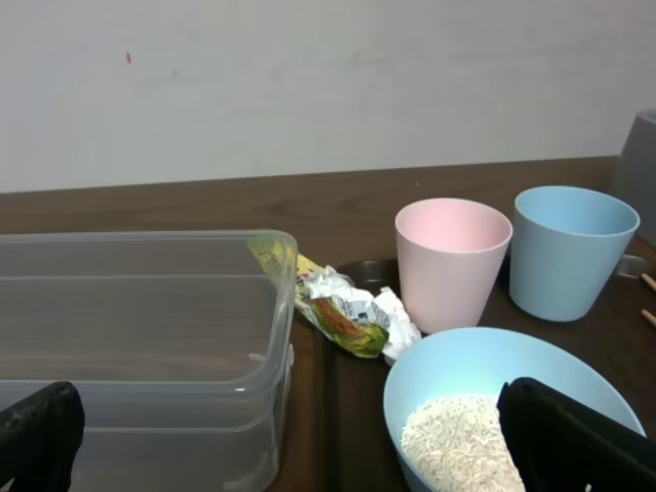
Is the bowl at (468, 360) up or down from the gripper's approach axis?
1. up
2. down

2. down

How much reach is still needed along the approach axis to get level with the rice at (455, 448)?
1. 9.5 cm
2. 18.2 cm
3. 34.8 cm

1. 9.5 cm

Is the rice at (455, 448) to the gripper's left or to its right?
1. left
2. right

2. right

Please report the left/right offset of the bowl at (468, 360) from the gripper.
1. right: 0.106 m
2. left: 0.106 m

1. right: 0.106 m

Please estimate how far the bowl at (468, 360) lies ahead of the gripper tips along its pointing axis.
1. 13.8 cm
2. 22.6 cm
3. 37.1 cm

1. 13.8 cm

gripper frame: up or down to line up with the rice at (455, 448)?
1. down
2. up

1. down

